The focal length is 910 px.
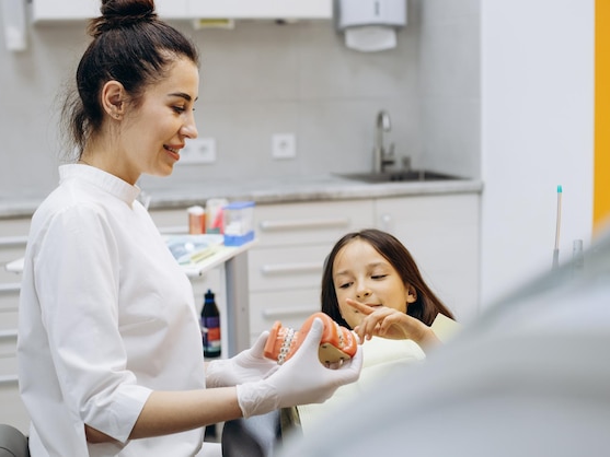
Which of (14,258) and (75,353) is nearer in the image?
(75,353)

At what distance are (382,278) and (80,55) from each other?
0.93m

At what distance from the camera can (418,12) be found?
14.7ft

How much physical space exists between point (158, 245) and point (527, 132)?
8.03 feet

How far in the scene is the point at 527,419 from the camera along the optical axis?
26 cm

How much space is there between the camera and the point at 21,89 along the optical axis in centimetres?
407

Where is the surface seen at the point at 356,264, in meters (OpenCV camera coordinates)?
(0.13, 0.09, 2.23)

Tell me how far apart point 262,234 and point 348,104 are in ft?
3.28

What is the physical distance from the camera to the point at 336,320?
2256 millimetres

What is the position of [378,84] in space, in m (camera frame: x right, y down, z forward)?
(0.36, -0.70, 4.47)

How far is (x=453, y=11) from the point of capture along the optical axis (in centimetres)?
414

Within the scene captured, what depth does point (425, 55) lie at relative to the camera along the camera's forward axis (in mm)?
4430

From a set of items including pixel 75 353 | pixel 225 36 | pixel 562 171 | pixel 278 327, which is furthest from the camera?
pixel 225 36

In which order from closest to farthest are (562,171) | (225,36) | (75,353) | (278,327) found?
(75,353), (278,327), (562,171), (225,36)

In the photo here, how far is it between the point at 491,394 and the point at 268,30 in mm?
4155

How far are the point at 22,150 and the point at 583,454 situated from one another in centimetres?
409

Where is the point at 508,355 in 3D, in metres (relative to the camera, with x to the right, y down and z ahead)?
(0.06, 0.04, 0.26)

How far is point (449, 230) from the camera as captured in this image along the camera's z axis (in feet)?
13.0

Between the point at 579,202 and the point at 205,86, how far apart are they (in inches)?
71.4

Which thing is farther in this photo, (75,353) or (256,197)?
(256,197)

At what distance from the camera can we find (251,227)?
2.89 meters

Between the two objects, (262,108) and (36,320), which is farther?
(262,108)

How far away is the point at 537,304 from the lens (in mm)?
275
